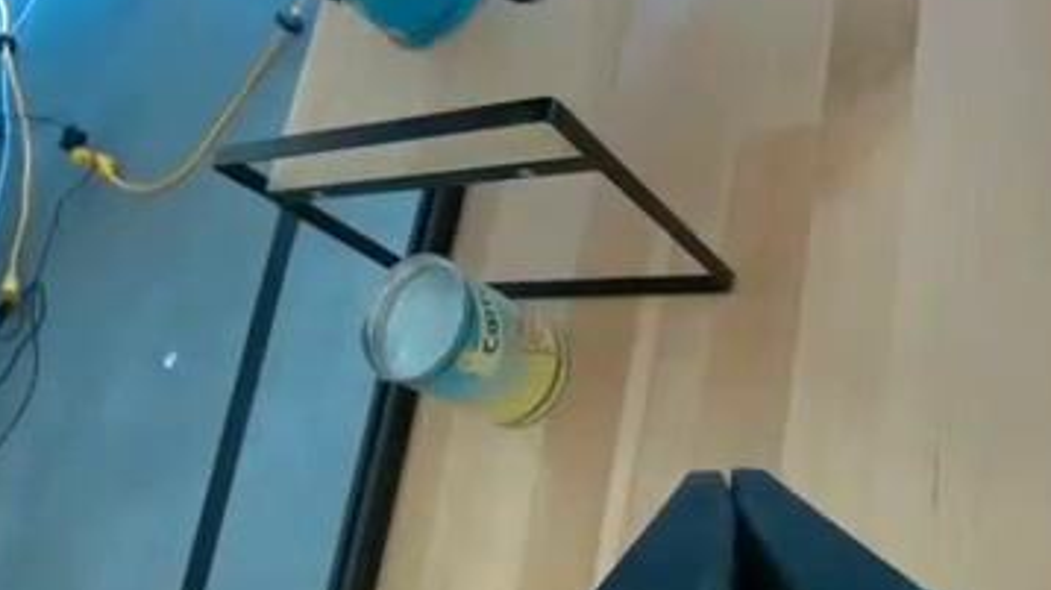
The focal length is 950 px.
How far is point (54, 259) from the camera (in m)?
2.465
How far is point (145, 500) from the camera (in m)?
1.967
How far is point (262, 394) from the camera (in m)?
1.892
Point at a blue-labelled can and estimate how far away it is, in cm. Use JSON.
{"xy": [456, 344], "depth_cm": 46.7}
